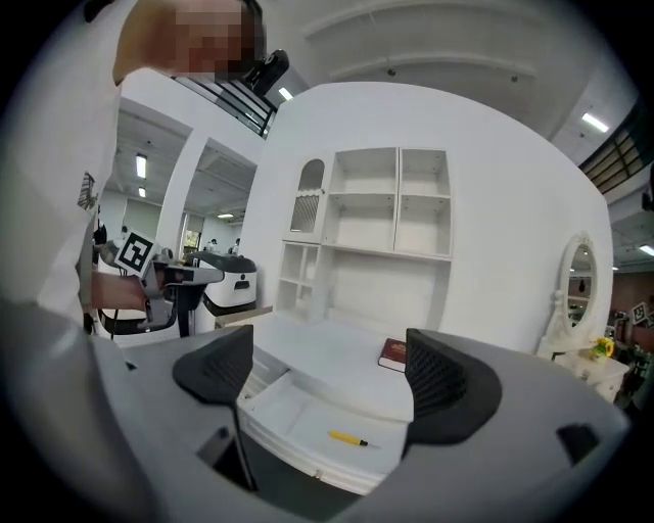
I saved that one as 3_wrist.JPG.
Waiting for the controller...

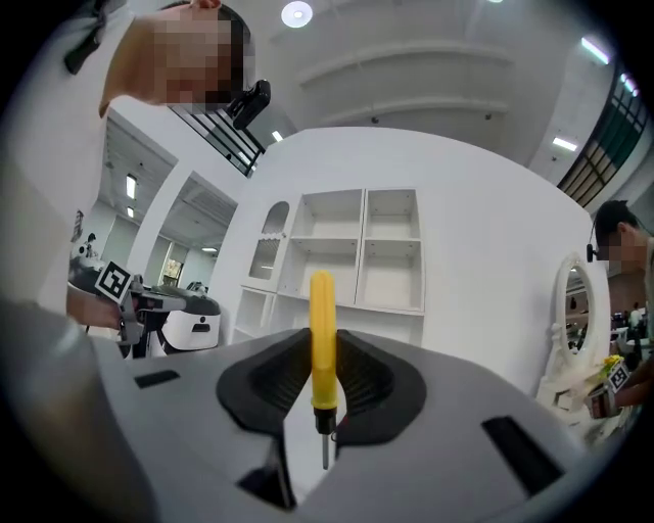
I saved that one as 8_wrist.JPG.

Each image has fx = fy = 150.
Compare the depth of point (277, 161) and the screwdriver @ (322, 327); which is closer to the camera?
The screwdriver @ (322, 327).

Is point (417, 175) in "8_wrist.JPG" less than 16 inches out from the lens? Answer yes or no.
No.

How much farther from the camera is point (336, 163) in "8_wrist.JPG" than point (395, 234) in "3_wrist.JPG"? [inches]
24.8 inches.

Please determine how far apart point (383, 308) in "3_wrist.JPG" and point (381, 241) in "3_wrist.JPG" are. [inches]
Approximately 18.0 inches.

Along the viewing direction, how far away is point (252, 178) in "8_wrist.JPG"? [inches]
Approximately 82.4 inches.

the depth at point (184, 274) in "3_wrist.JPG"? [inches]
Approximately 8.1 inches.

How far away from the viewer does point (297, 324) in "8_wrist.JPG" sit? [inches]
Approximately 38.8 inches.

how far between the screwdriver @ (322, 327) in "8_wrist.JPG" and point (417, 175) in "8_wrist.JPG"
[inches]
Approximately 51.7 inches.

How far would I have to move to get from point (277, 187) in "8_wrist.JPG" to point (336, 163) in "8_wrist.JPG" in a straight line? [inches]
Approximately 28.6 inches.

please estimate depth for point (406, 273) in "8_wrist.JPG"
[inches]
Approximately 32.4 inches.

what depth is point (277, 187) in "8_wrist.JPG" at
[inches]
Approximately 64.4 inches.

